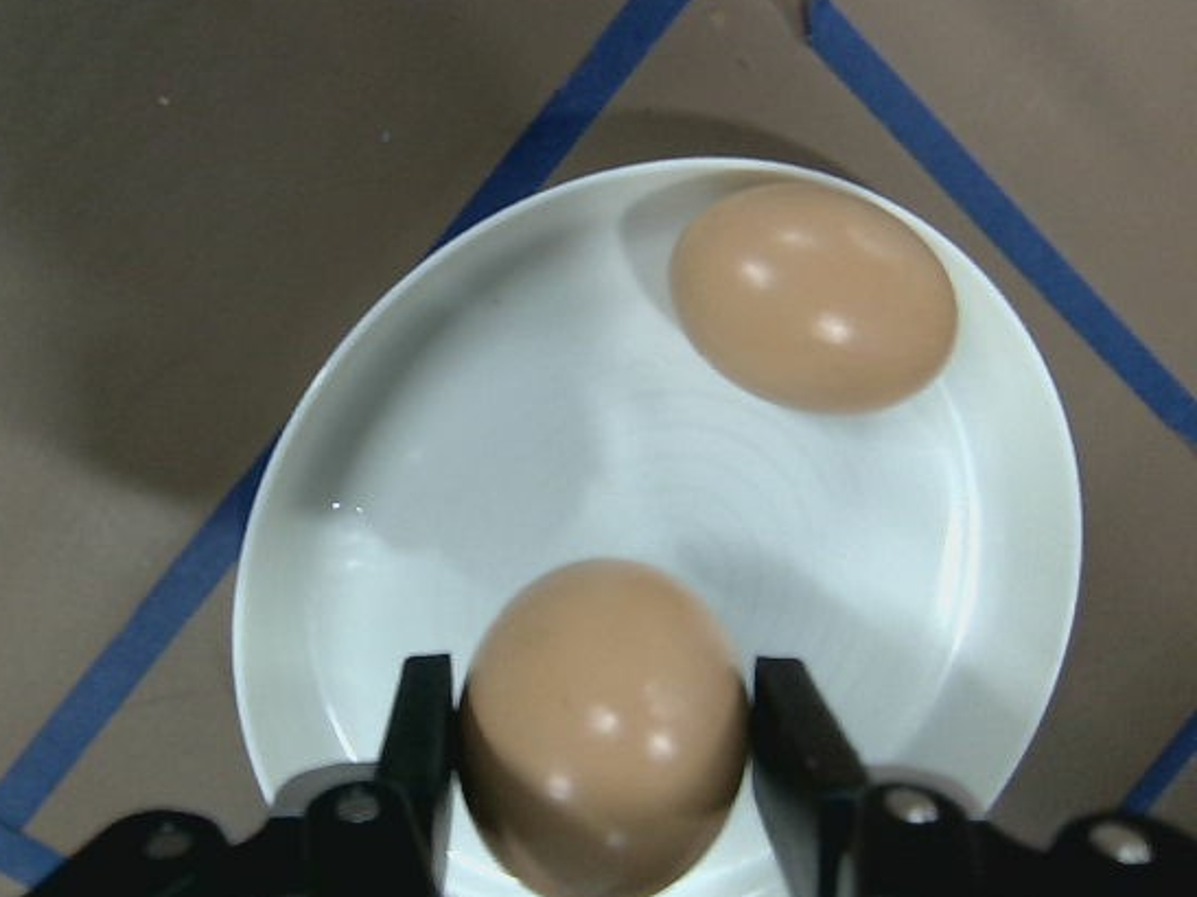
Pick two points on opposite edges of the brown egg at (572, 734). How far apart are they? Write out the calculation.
True span ≈ 3.8 cm
Opposite edges: (462, 734), (747, 734)
Apparent span = 747 − 462 = 285 px
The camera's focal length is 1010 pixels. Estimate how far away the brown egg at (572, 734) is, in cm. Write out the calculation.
Depth = focal length × true span ÷ apparent span = 1010 × 3.8 ÷ 285 = 13.5 cm
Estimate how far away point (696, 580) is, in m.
0.224
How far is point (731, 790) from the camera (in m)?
0.133
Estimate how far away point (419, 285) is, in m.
0.192
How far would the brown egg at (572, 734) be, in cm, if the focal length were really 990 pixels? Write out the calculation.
Depth = focal length × true span ÷ apparent span = 990 × 3.8 ÷ 285 = 13.2 cm
